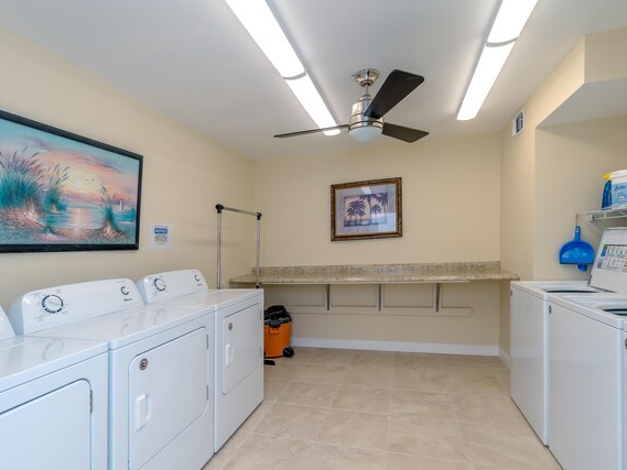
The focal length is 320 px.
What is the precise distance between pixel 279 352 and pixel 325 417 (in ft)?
4.59

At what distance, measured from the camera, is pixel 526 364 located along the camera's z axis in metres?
2.37

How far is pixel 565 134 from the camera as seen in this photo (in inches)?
102

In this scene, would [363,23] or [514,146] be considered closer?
[363,23]

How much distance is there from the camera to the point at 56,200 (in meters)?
1.83

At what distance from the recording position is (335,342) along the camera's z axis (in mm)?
4089

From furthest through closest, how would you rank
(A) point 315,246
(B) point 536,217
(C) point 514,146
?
(A) point 315,246 > (C) point 514,146 > (B) point 536,217

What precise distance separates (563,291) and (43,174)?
11.1ft

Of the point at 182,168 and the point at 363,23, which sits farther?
the point at 182,168

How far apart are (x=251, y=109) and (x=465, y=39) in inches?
64.5

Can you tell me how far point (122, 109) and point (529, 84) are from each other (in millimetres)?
3025

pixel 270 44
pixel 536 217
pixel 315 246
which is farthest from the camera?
pixel 315 246

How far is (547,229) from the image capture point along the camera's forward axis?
2.62m

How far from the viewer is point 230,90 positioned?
242 centimetres

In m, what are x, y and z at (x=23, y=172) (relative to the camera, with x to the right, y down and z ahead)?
(-1.56, -0.34, 1.66)

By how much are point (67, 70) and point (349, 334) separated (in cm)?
367

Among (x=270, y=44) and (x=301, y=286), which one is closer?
(x=270, y=44)

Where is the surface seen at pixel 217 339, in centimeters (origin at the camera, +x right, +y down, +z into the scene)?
(-60, 66, 200)

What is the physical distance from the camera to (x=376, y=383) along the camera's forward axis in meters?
3.01

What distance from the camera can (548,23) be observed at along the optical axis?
1.81 m

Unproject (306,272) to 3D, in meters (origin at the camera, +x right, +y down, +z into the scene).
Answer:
(-0.09, 0.48, 4.13)

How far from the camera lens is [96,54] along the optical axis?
74.8 inches

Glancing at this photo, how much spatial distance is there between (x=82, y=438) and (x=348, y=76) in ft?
7.94
